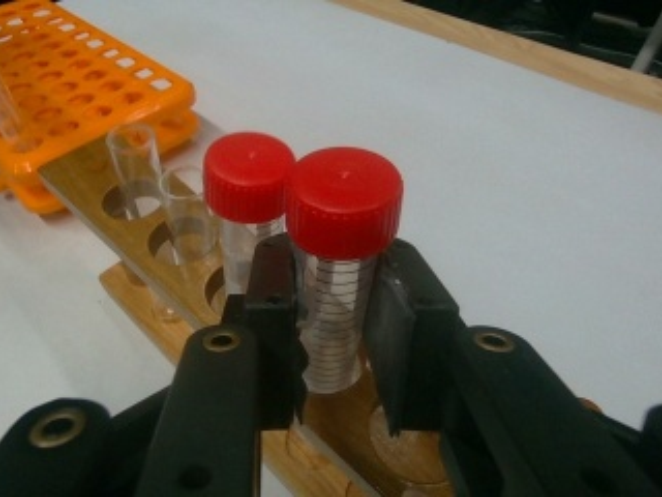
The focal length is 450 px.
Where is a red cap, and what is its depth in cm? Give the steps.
Location: (344, 193)
Edge pixels: (286, 203), (400, 203)
Apparent size = 400 - 286 = 114 px
True size ≈ 1.7 cm
Distance from the camera = focal length * true size / apparent size = 450 * 1.7 / 114 = 6.7 cm
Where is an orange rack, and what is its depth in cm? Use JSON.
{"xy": [85, 83], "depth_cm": 29.5}
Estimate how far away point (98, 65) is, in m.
0.311
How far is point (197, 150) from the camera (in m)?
0.318
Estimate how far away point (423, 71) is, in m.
0.379
